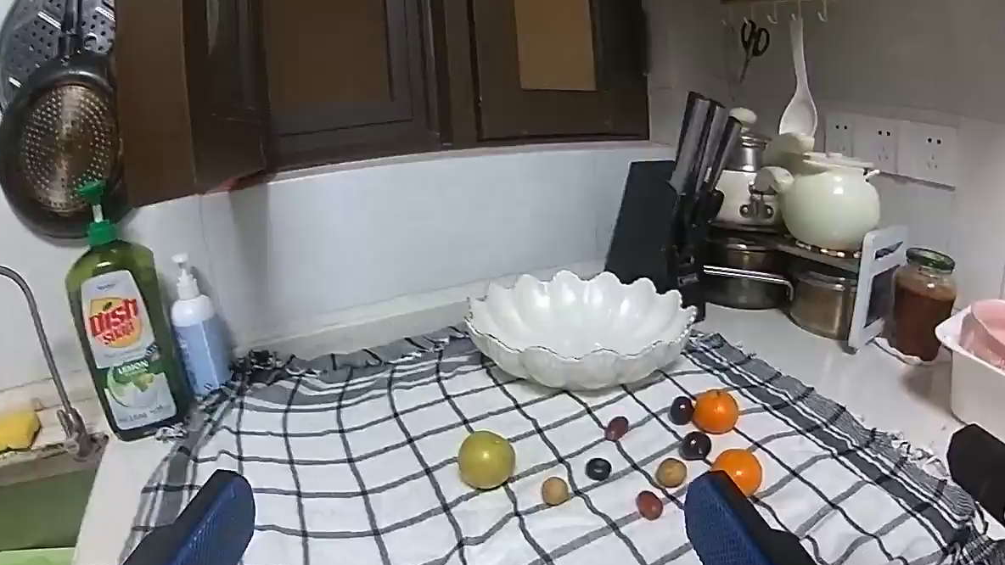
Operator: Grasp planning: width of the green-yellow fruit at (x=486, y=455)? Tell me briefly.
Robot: Somewhere near 1.8 inches.
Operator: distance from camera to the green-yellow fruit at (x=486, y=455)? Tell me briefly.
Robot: About 16.3 inches.
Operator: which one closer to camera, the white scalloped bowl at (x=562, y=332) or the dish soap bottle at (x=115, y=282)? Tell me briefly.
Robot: The dish soap bottle is the nearer one.
